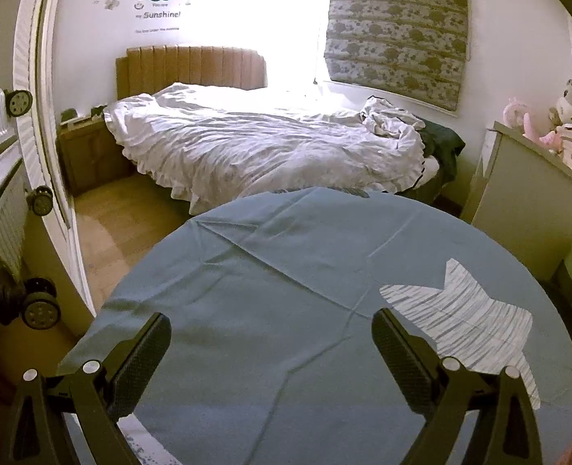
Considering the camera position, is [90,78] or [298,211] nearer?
[298,211]

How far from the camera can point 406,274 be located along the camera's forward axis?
0.751 feet

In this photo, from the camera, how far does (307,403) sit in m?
0.12

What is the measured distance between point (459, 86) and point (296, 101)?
121.6 centimetres

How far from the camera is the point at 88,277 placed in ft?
2.58

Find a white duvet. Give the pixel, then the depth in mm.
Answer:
(261, 147), 719 mm

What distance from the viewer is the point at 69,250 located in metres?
0.80

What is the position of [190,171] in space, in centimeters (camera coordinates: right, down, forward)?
(-31.9, -20.8, 78.3)

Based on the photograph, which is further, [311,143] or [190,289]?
[311,143]

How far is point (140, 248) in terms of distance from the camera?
0.96 m

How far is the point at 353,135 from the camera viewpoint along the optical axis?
4.105ft

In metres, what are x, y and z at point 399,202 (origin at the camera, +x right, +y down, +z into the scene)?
(0.171, -0.046, 0.351)

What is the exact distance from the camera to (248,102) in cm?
151.6

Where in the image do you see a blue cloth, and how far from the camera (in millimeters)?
(277, 264), 218 millimeters

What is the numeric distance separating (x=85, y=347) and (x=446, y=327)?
0.937 ft

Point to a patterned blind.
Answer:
[395, 31]

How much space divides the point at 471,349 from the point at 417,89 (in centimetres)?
185.5

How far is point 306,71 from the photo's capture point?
219.2cm

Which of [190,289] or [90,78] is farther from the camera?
[90,78]

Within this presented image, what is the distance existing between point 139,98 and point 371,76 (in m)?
1.76
